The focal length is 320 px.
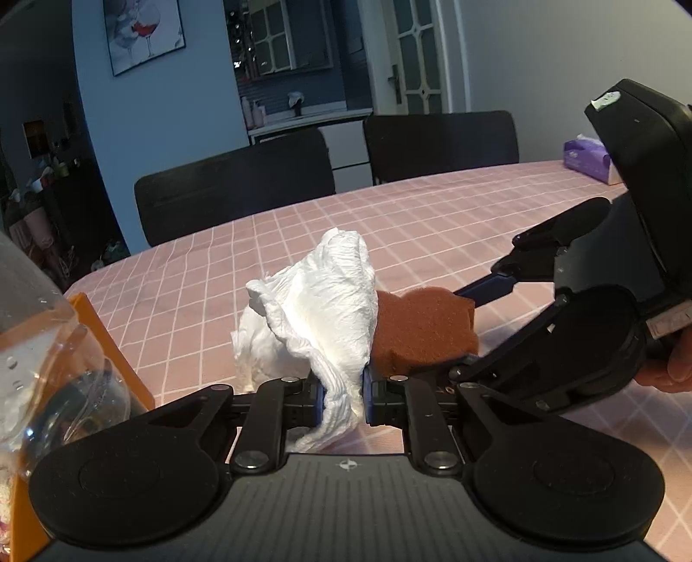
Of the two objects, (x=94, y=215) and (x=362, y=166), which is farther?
(x=94, y=215)

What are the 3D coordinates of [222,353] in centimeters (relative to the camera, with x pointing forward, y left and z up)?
(27.5, 11.7, -5.9)

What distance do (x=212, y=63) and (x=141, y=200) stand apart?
1.28 meters

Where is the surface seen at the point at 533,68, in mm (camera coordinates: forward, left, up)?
(673, -545, 652)

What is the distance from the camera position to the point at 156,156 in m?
1.43

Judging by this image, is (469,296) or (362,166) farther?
(362,166)

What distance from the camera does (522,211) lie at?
443 millimetres

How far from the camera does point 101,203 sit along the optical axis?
2411 millimetres

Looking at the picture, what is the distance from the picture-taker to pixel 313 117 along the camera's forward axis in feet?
5.92

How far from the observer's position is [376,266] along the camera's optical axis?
358 mm

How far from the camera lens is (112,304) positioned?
38.2cm

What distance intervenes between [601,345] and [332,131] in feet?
6.25

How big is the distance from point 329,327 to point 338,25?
243.6cm

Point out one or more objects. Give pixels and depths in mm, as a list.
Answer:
- crumpled white tissue [329, 303]: 145 mm

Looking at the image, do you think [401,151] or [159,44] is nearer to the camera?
[401,151]

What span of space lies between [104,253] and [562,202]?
10.943ft

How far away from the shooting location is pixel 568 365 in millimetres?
102

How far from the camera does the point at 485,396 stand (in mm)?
89
